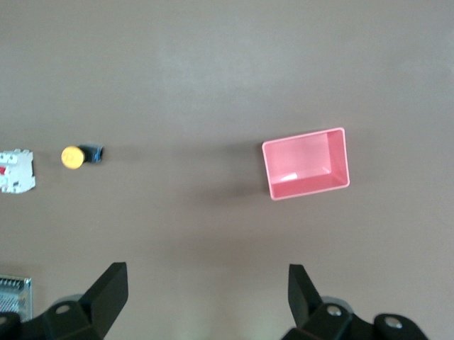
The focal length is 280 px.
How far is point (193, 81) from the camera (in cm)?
52.3
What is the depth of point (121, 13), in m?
0.50
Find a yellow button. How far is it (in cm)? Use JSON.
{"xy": [73, 156], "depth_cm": 48.2}
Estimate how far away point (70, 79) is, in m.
0.53
